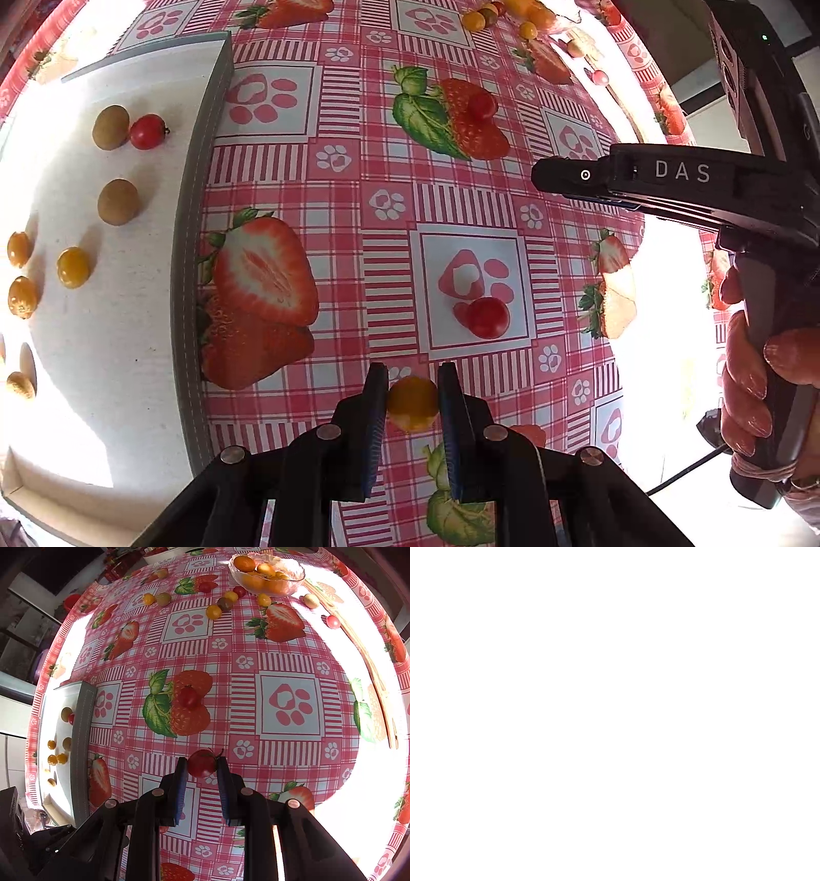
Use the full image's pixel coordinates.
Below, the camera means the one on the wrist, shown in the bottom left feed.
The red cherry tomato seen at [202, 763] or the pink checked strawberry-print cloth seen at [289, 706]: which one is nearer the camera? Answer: the red cherry tomato
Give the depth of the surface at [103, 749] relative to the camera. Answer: 196 mm
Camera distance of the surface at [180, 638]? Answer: 194 mm
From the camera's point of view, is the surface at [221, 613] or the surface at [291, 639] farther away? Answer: the surface at [221, 613]
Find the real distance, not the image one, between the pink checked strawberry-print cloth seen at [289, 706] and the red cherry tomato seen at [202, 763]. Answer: 104 mm
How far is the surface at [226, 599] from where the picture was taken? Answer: 166 mm
